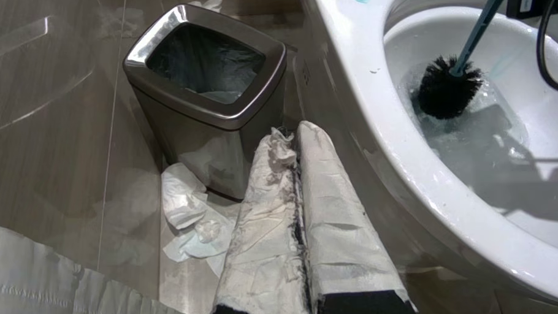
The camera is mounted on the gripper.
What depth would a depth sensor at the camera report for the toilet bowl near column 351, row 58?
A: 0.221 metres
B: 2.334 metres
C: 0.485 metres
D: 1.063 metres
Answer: C
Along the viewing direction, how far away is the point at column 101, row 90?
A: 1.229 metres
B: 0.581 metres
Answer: B
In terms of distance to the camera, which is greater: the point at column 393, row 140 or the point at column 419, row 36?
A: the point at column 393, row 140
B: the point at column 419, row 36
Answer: B
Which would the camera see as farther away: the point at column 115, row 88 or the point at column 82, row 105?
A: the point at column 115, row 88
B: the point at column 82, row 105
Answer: A
